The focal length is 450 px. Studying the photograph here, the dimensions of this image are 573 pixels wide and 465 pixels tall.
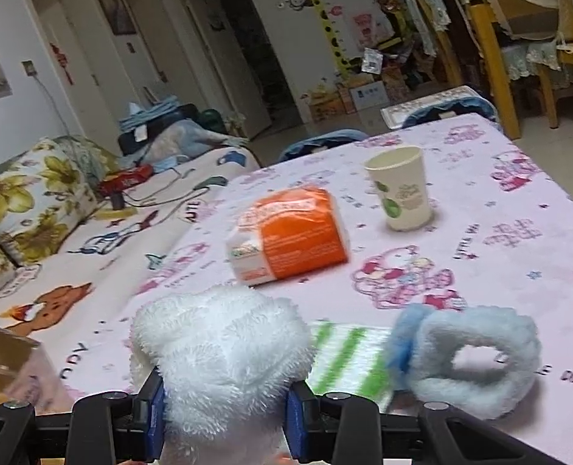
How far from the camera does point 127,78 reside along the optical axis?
2.65m

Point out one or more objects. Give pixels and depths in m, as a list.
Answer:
- paper cup (398, 191): 0.431 m
- green-and-white striped cloth (347, 361): 0.288 m
- orange-and-white packet (292, 240): 0.423 m
- pink bear-print tablecloth (524, 258): 0.322 m

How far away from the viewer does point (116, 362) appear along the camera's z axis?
1.289ft

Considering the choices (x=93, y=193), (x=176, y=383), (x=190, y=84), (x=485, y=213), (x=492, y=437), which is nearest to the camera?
(x=492, y=437)

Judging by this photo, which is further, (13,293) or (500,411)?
(13,293)

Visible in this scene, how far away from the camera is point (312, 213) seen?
425mm

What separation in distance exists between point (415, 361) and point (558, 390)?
0.09 metres

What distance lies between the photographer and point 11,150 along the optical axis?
5.152 feet

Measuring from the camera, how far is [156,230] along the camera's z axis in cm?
107.4

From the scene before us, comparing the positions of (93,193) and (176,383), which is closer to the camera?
(176,383)

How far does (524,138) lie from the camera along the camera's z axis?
182.2 cm

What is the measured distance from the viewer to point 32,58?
178.4 centimetres

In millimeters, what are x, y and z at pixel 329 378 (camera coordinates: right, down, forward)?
(30, 93, 278)

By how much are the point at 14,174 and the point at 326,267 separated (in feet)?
4.12

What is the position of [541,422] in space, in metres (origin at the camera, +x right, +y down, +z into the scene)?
(0.135, 0.092, 0.189)

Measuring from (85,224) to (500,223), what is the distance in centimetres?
136.0

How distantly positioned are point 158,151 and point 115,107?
3.925 feet

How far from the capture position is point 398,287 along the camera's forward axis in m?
0.35
